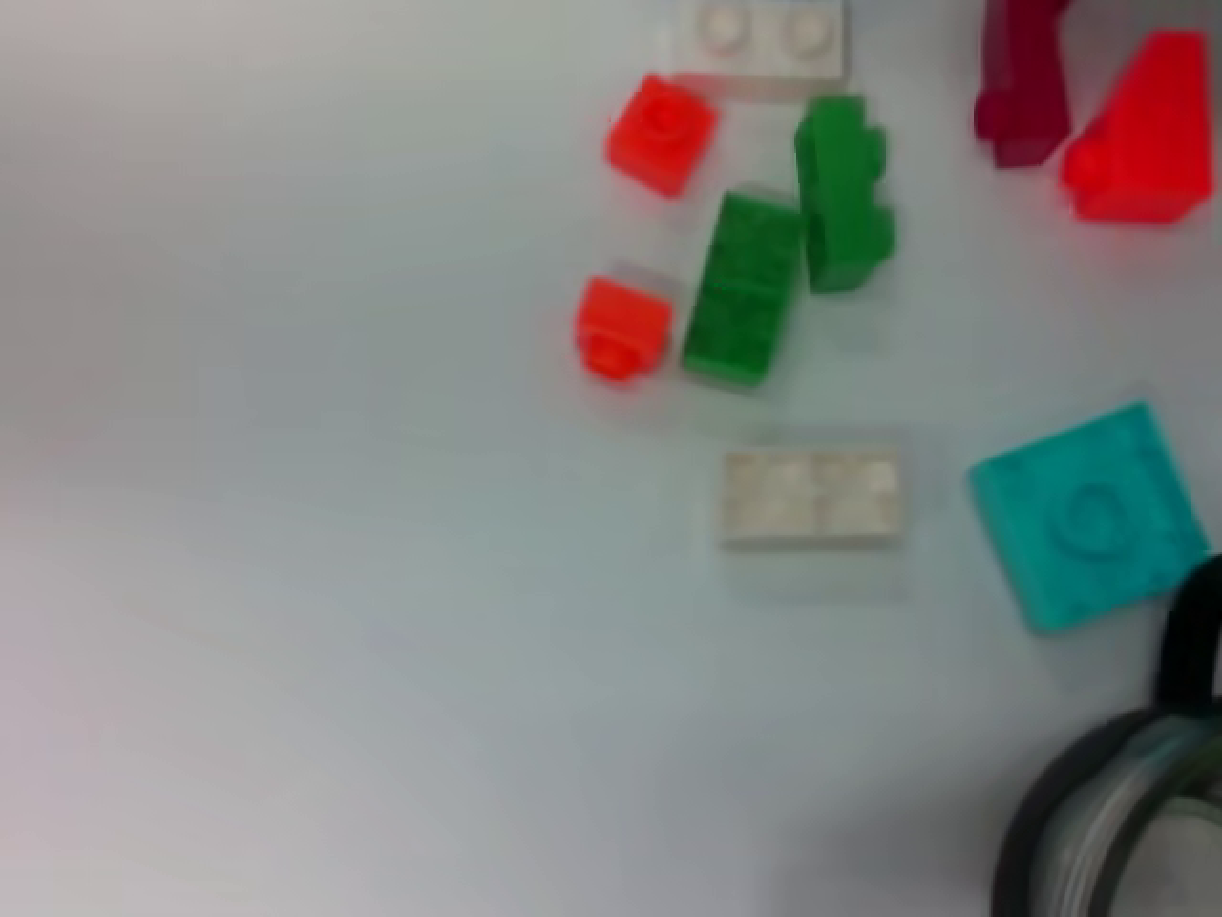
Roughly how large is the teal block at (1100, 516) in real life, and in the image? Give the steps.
Actual span ≈ 3.3 cm
Edge pixels: (1000, 555), (1182, 486)
Apparent span = √((1182 − 1000)² + (555 − 486)²) = 195 px
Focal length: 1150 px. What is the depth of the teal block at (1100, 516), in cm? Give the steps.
Depth = focal length × actual span ÷ apparent span = 1150 × 3.3 ÷ 195 = 19.5 cm
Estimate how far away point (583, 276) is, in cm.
21.1
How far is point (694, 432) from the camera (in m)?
0.21
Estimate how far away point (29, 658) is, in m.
0.20
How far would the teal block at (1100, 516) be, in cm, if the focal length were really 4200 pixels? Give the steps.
Depth = focal length × actual span ÷ apparent span = 4200 × 3.3 ÷ 195 = 71.1 cm
